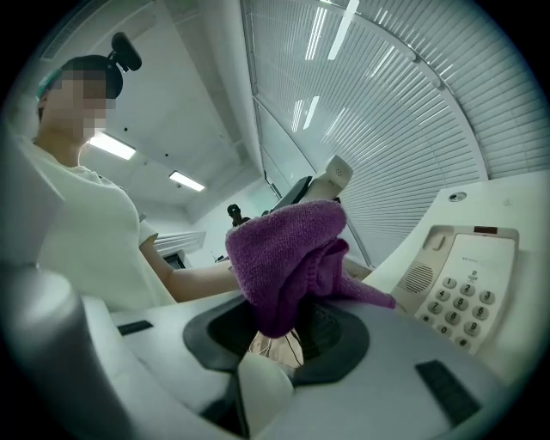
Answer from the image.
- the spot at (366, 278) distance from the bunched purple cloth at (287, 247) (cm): 30
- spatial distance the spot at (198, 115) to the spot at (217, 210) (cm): 290
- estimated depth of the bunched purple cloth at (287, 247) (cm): 8
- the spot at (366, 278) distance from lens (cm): 25
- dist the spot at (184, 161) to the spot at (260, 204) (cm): 249
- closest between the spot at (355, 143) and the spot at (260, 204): spot at (355, 143)
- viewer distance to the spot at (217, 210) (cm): 412
